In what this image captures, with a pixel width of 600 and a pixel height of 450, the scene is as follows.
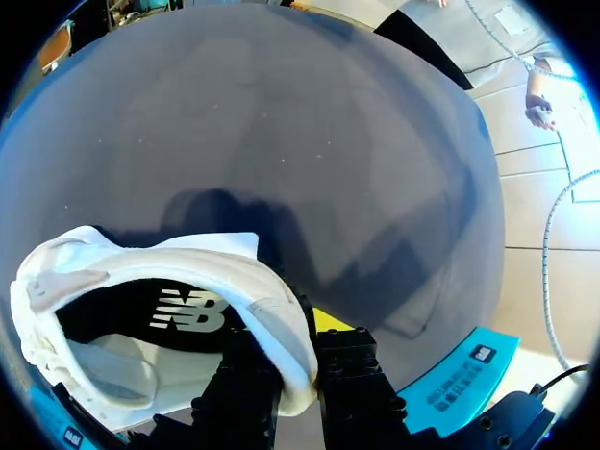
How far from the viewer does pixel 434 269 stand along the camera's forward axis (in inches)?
9.24

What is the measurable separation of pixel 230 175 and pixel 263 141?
43 mm

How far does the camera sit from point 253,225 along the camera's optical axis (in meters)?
0.162

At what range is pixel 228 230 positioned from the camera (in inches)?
6.13

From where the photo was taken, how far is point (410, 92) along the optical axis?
24.2cm

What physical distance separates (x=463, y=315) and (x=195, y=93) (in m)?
0.541

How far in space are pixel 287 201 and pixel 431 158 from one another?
0.749 feet

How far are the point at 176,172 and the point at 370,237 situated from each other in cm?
19.2

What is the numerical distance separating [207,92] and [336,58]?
17.2 centimetres

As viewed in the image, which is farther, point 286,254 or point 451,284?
point 451,284

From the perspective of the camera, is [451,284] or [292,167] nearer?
[292,167]

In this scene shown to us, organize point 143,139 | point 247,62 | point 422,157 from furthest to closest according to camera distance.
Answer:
point 422,157, point 247,62, point 143,139

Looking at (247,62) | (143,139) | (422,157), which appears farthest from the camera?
(422,157)

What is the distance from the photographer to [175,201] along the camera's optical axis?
0.468 ft

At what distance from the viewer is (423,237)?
0.227 m

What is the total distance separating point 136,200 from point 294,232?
14.4cm

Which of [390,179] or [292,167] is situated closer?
[292,167]

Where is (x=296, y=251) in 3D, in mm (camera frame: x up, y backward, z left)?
(-23, -173, 3)

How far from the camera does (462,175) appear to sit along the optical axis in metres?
0.278

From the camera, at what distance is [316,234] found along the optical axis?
0.180 metres

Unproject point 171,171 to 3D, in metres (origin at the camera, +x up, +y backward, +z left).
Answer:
(0.045, -0.142, 0.107)

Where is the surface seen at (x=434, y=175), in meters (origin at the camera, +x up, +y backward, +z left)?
(0.073, -0.242, -0.193)

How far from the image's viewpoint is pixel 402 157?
0.221 m
